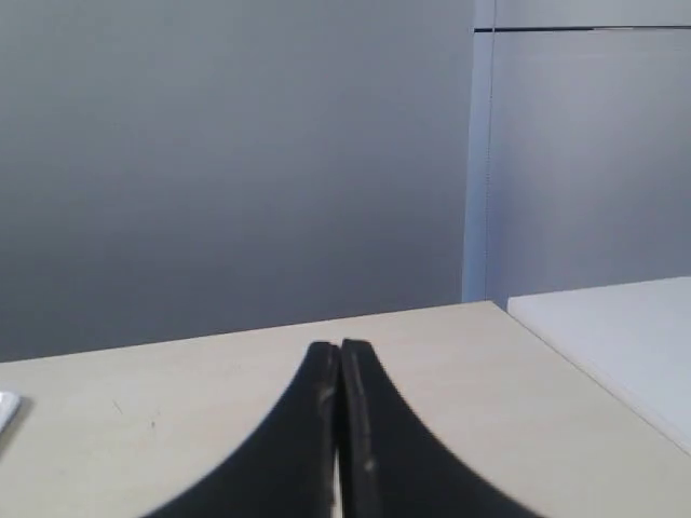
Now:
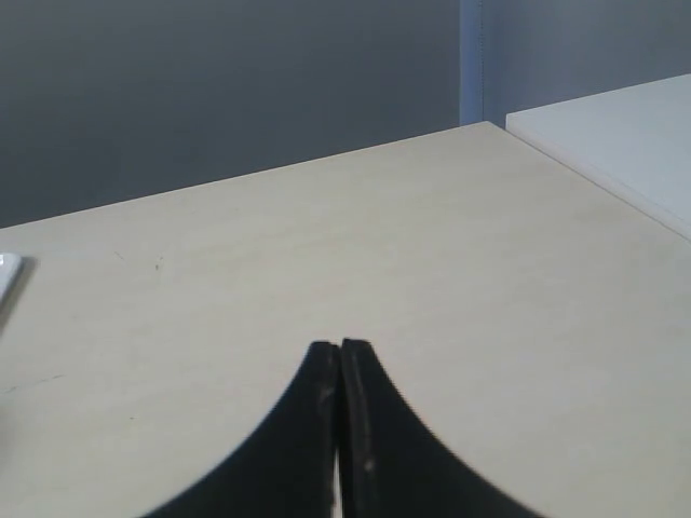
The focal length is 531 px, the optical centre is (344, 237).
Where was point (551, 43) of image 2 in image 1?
[549, 232]
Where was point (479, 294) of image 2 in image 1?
hidden
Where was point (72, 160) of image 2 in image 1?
[85, 295]
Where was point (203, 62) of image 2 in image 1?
[227, 217]
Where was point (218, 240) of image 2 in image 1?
[217, 398]
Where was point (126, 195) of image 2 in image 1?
[129, 334]
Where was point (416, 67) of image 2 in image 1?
[423, 239]
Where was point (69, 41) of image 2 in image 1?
[109, 189]
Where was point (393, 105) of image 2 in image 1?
[399, 271]
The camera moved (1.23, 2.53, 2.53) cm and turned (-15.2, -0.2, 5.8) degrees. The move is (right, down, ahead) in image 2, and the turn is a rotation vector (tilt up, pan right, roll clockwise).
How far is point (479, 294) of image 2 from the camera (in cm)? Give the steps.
Same point in image 1: hidden, so can't triangulate
Depth ≈ 42.6 cm
